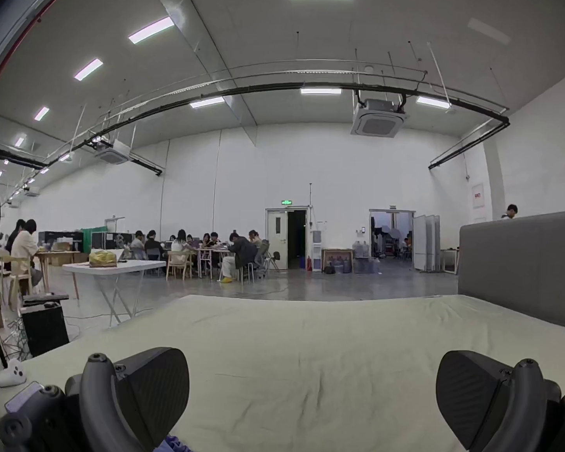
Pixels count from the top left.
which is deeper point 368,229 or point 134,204 Point 134,204 is the farther one.
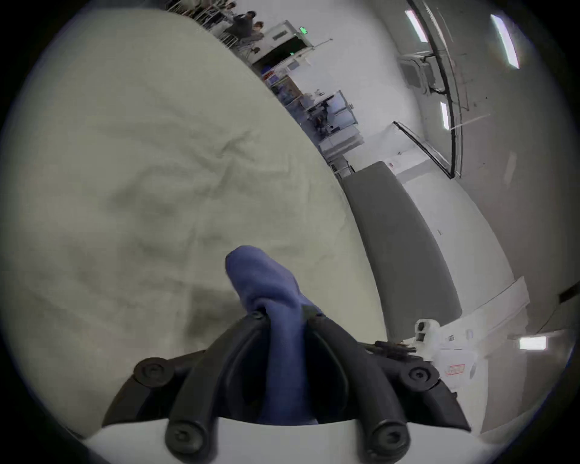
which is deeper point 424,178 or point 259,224 Point 424,178 is the farther one.
